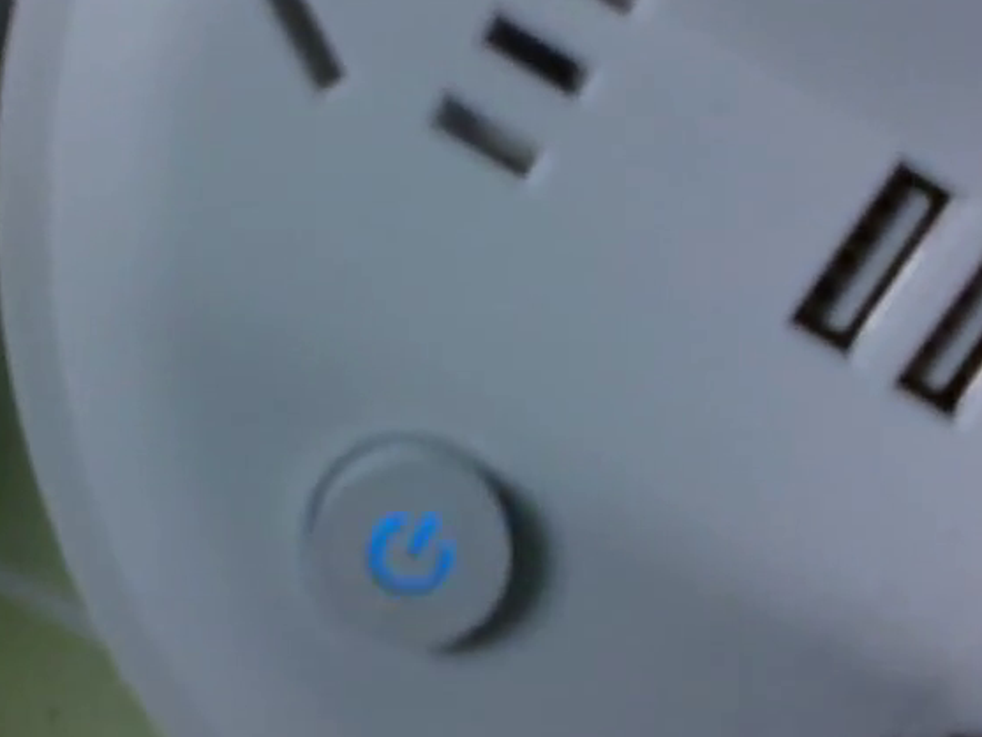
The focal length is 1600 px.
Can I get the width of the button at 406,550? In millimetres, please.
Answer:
15
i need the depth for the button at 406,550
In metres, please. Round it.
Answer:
0.12
